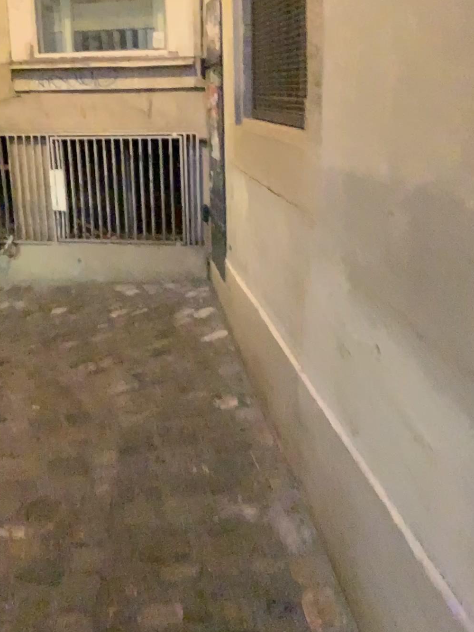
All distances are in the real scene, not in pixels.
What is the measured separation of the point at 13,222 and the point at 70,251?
380 mm

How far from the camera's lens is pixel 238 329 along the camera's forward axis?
9.38 feet

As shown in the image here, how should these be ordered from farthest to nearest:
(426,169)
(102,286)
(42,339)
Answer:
(102,286) → (42,339) → (426,169)

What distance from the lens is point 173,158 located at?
4.01 meters

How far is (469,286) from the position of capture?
40.6 inches

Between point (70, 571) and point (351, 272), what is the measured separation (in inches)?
39.1

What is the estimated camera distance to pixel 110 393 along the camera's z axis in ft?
9.14

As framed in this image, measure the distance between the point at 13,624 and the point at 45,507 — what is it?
1.41 feet

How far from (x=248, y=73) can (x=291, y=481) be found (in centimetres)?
143

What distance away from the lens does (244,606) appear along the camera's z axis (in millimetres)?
1724

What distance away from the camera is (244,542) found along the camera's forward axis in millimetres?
1927

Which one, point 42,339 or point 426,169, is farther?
point 42,339

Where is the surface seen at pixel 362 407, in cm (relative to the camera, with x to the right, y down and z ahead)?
(25, 18, 155)

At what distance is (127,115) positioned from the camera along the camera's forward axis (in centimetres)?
395

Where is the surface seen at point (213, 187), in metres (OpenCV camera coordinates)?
(-0.11, -0.61, 3.52)

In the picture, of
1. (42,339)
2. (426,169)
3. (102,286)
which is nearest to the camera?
(426,169)

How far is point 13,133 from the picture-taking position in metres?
4.14

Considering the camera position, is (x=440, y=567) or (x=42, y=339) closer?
(x=440, y=567)

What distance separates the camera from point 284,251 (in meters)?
2.15

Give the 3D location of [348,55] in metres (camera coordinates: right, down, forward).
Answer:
(0.22, -0.51, 1.46)

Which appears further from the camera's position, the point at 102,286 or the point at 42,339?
the point at 102,286

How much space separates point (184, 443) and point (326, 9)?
139 centimetres

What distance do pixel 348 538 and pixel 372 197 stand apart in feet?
2.50
